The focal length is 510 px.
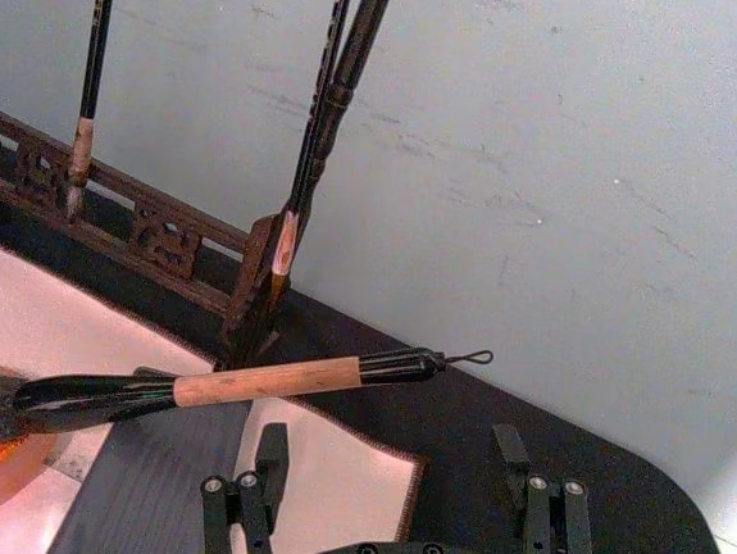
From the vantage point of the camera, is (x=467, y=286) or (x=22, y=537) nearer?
(x=22, y=537)

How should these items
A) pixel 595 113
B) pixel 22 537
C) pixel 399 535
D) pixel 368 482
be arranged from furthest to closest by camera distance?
pixel 595 113, pixel 368 482, pixel 399 535, pixel 22 537

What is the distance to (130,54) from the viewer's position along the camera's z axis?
0.456 meters

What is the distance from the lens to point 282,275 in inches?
11.35

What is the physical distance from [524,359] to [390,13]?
31.2cm

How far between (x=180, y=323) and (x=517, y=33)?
12.89 inches

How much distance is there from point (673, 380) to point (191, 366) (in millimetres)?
392

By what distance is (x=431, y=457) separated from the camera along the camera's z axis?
13.80 inches

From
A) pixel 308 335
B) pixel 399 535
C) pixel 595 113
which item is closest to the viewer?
pixel 399 535

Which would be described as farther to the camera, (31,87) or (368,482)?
(31,87)

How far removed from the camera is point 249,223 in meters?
0.484

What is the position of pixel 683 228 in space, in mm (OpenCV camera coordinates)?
(242, -37, 386)

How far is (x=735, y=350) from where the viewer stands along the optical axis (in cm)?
40.8

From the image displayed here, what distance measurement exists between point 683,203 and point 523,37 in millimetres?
173

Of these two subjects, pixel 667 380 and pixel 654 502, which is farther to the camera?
pixel 667 380

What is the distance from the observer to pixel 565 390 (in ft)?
1.499

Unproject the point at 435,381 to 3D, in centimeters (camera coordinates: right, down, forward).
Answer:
(5.7, 9.0, 43.4)

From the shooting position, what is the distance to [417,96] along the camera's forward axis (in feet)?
1.324

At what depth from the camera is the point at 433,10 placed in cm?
37.9

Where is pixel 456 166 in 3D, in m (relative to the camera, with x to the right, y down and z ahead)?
(0.072, -0.091, 0.414)

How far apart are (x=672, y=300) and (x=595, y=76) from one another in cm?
18.9

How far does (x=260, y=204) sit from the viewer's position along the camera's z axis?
0.474m

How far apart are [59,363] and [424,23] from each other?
34.7 cm
